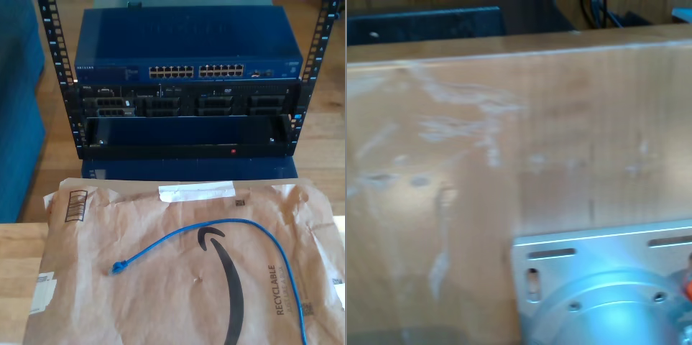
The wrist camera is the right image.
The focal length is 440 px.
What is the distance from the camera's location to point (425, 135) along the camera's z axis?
0.789 feet

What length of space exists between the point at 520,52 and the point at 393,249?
143 millimetres

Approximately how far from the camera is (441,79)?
22.7 centimetres

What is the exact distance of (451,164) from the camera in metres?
0.25

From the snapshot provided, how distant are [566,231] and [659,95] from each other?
99mm

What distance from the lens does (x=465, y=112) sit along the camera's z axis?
0.24 metres

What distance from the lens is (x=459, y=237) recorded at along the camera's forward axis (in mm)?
273

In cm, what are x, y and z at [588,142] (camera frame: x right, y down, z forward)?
(3.9, -1.7, 24.9)

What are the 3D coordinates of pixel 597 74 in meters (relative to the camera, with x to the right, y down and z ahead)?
(0.041, -0.052, 0.231)

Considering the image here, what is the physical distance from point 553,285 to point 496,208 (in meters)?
0.06

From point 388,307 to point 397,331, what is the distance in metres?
0.02

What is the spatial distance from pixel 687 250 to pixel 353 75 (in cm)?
22.0

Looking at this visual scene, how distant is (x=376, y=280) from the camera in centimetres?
28.3

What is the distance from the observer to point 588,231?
27.5cm

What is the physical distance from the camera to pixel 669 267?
11.01 inches

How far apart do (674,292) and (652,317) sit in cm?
2.8

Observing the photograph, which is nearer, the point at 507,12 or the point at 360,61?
the point at 360,61

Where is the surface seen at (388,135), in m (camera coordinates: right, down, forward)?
(-0.072, -0.020, 0.239)

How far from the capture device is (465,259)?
0.28 m

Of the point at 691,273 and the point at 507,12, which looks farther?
the point at 507,12

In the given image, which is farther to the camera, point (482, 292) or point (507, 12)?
point (507, 12)
